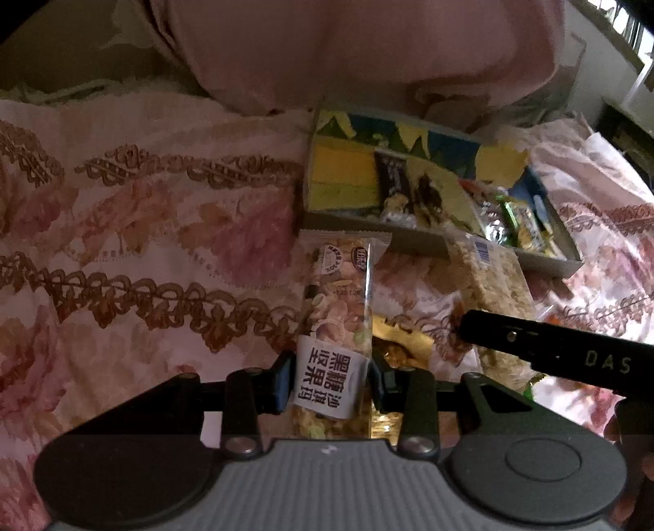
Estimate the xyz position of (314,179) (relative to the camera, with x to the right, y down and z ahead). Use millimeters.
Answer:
(-18, -112, 315)

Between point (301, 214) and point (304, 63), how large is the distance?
1.381 feet

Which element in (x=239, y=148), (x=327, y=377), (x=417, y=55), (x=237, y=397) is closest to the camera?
(x=237, y=397)

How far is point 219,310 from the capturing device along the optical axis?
208 millimetres

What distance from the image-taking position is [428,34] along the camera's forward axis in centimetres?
40.2

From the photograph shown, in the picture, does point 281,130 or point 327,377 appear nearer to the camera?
point 327,377

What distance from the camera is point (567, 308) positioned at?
10.32 inches

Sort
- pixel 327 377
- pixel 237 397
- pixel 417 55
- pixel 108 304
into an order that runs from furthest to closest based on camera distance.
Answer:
pixel 417 55 → pixel 108 304 → pixel 327 377 → pixel 237 397

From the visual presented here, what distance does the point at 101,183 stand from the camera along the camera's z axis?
0.251 m

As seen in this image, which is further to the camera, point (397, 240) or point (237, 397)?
point (397, 240)

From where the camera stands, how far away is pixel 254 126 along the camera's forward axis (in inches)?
13.82

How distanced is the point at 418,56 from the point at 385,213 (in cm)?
43.0

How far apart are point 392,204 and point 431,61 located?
420 millimetres

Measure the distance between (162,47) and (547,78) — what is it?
2.270 ft

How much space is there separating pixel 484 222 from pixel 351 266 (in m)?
0.254

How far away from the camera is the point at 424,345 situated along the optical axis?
7.71 inches

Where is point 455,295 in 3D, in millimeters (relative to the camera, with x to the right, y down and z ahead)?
(116, 12, 265)

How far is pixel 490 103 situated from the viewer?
1.536ft

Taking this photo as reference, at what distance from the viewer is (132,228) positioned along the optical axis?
9.06 inches

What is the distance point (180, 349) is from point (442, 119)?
0.666 metres

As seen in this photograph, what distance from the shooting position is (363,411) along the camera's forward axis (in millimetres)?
118

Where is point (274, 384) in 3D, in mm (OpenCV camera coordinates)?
(-19, 35, 99)

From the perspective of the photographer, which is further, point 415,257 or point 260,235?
point 415,257
